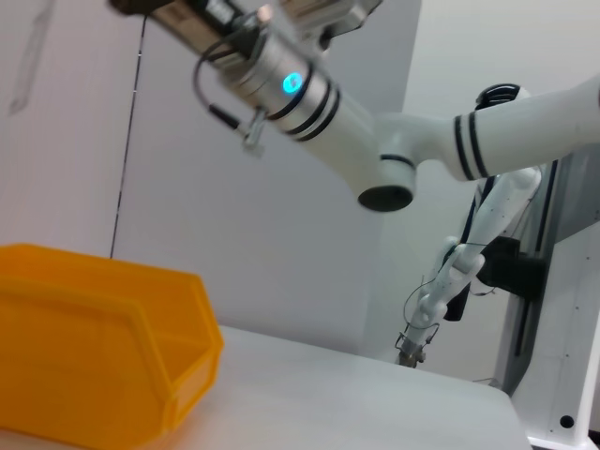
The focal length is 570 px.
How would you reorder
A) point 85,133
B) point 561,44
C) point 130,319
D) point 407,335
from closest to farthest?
point 130,319 < point 85,133 < point 407,335 < point 561,44

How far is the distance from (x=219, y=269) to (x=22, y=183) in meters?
0.300

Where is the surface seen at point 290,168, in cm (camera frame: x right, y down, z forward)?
(-0.5, -8.7, 82.9)

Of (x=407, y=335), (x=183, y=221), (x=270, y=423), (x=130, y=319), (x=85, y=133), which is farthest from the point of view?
(x=407, y=335)

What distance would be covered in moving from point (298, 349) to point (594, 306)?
1.578 m

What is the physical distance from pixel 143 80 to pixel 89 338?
54.8 centimetres

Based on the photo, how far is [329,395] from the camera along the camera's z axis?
2.053ft

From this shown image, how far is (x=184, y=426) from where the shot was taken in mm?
496

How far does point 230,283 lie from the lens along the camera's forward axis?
0.854 meters

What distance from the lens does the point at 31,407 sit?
43.2cm

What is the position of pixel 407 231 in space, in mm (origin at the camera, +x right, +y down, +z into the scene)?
(482, 13, 2421)

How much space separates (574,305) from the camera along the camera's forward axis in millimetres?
1992

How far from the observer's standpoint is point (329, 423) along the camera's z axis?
0.551 m

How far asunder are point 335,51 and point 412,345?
1.394m

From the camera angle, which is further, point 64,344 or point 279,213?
point 279,213

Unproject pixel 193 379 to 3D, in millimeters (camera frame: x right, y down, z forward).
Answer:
(-81, 123, 467)

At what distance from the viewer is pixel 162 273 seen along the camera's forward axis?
536 mm

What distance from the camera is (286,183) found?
0.831 m

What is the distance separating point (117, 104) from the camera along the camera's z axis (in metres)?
0.831

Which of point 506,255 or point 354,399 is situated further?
point 506,255

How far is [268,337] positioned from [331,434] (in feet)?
0.956

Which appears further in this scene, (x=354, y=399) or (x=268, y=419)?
(x=354, y=399)

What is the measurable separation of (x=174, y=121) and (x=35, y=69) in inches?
9.36
